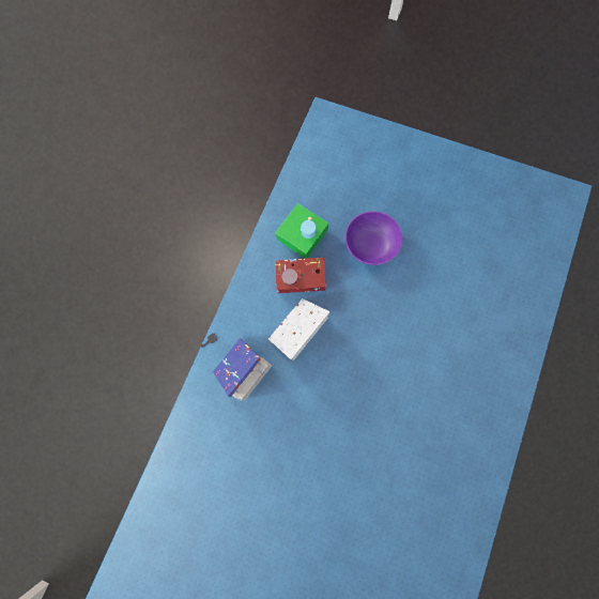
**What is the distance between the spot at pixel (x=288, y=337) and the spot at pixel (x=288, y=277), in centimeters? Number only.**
13

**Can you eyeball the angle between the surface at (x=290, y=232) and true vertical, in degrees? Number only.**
90

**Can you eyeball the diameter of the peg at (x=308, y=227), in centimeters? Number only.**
3

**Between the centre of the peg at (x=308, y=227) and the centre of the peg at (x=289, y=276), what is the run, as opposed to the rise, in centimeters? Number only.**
12

